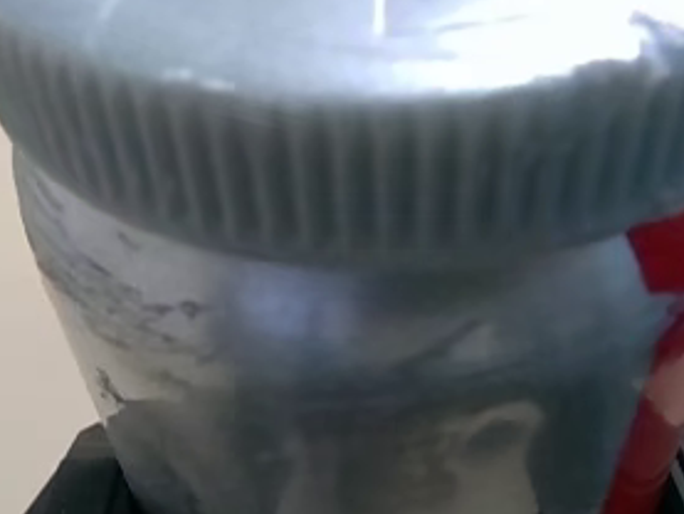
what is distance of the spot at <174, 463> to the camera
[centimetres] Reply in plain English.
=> 7.4 cm or so.
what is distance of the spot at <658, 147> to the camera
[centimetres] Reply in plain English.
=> 5.1 cm or so.
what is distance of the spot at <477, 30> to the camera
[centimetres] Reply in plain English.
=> 4.9 cm or so.
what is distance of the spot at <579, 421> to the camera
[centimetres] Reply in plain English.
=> 6.5 cm or so.
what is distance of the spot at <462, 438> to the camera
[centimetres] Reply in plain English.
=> 6.3 cm or so.
